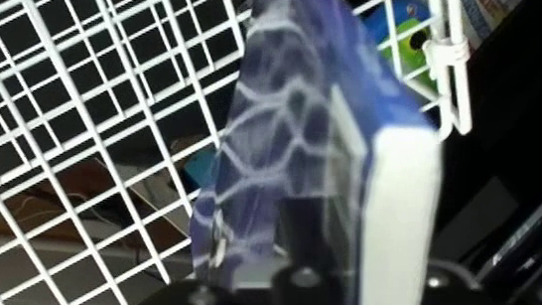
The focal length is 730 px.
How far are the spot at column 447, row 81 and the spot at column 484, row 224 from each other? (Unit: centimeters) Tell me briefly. 65.7 centimeters
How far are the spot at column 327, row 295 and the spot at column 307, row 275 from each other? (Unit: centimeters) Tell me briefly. 0.6 centimeters
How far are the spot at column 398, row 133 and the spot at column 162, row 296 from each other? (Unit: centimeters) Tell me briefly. 4.6 centimeters
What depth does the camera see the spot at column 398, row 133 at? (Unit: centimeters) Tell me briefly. Around 11.4 centimeters.
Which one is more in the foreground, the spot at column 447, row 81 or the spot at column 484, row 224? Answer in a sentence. The spot at column 447, row 81 is nearer the lens.
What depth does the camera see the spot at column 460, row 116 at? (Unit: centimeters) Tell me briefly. Depth: 42.2 centimeters.
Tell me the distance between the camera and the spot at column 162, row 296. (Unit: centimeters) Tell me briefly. Roughly 11.9 centimeters.
